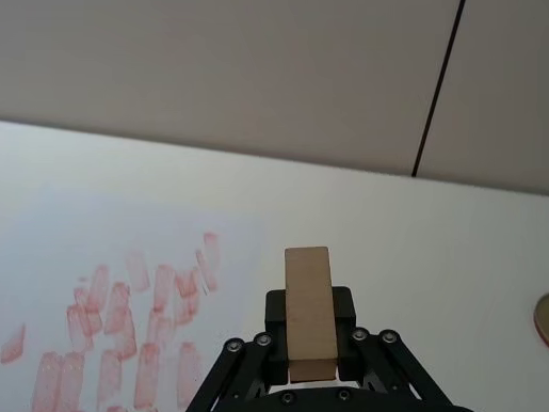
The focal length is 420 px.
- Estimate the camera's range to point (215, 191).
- Approximately 40 cm.
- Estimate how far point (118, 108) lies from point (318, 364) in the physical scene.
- 38 cm or so.
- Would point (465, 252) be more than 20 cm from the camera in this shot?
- yep
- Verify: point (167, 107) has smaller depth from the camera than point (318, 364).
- nope
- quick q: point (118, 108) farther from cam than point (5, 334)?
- yep
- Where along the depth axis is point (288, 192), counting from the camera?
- About 40 cm.
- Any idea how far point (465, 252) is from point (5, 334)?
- About 35 cm apart.
